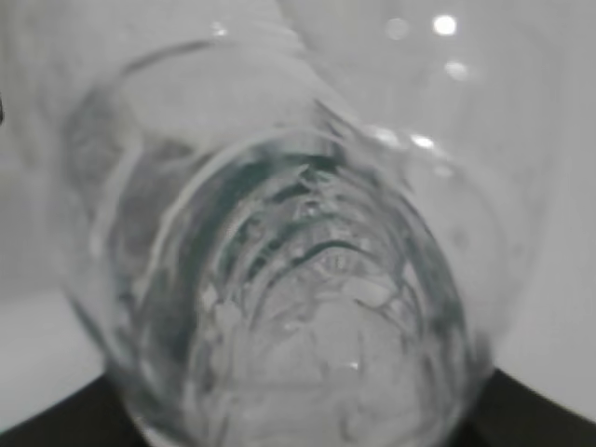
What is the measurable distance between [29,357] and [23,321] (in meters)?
0.019

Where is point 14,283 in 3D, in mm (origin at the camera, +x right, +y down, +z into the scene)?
(-154, 42, 249)

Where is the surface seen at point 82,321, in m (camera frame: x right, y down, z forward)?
(-0.122, 0.065, 0.259)

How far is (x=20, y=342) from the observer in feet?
0.782

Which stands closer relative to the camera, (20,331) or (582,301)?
(20,331)

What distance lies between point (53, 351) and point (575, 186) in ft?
1.247

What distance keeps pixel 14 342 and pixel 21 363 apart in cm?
1.2

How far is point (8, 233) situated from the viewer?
26.0 centimetres

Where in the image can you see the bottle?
(298, 280)

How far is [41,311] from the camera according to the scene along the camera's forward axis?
250mm

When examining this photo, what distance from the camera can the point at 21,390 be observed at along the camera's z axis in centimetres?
22.9

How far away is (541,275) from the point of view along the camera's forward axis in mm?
385

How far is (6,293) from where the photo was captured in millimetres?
245

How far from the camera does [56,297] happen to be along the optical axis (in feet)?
0.845

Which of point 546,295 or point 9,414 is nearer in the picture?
point 9,414

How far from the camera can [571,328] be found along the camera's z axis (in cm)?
38.3

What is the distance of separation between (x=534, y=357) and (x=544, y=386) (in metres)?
0.029

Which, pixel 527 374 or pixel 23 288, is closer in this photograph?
pixel 23 288
